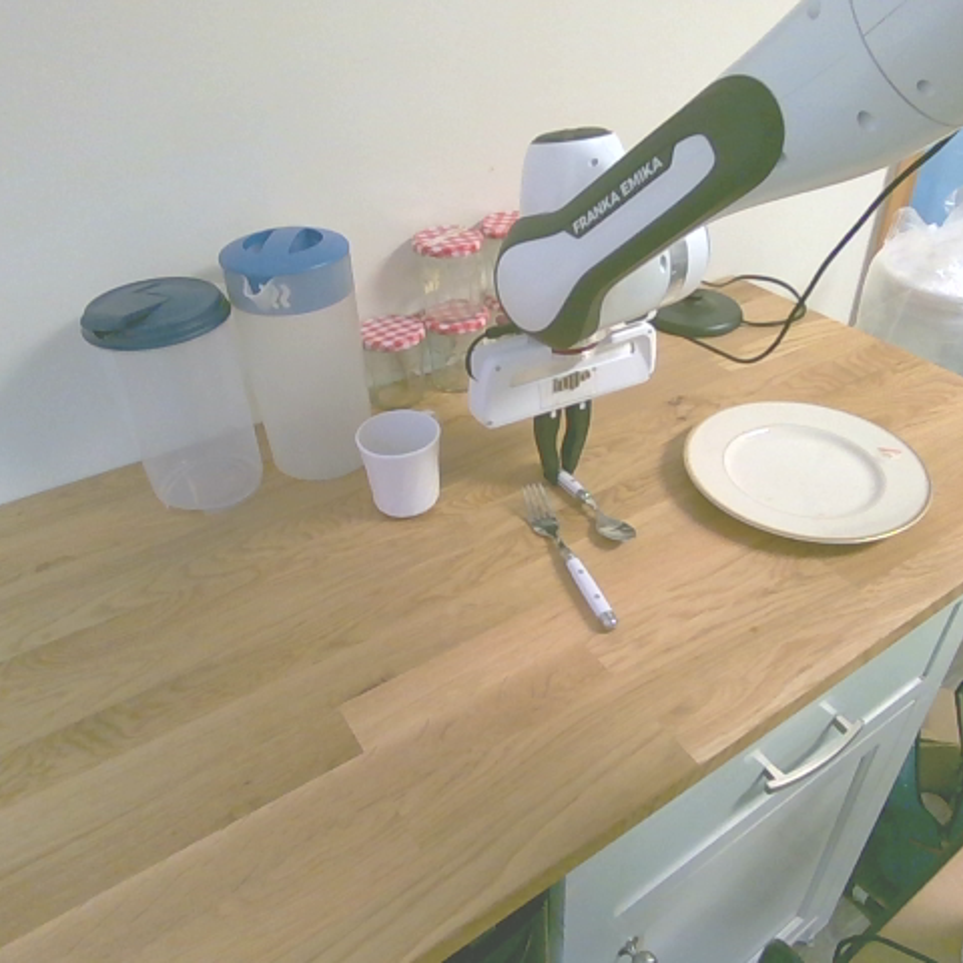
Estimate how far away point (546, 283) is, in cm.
54.7
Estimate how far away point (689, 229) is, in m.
0.48
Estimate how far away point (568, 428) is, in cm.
81.4
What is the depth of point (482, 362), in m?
0.71
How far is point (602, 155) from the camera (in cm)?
61.6
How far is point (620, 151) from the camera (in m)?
0.63
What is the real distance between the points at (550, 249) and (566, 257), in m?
0.01
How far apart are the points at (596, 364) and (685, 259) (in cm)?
18.4
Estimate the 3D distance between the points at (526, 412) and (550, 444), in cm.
6.1
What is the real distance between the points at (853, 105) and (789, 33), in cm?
5.4
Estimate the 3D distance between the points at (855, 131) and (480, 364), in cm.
37.7
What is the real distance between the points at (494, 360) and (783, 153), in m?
0.33
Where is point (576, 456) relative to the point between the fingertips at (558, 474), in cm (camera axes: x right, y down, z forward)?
1.8, -1.9, -1.7
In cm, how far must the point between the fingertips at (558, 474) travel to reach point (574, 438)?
5.2
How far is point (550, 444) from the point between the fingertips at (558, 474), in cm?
5.5
